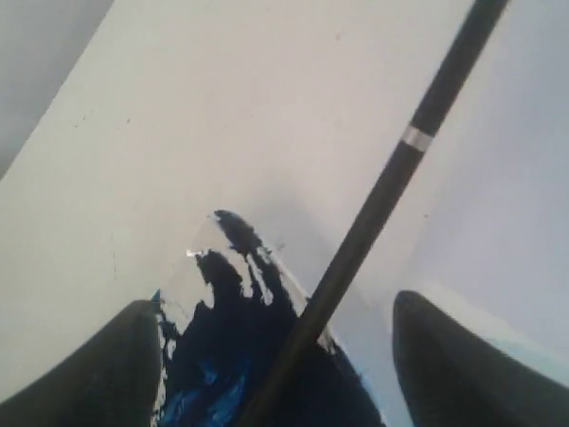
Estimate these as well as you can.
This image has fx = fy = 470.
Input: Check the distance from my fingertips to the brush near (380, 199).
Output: 11.1 centimetres
